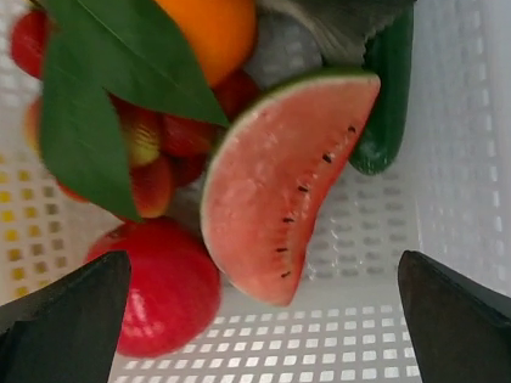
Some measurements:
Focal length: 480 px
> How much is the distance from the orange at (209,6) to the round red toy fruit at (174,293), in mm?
141
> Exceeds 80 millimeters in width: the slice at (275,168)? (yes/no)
No
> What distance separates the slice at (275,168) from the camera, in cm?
24.1
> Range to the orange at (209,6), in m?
0.196
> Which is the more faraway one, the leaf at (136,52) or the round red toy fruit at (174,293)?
round red toy fruit
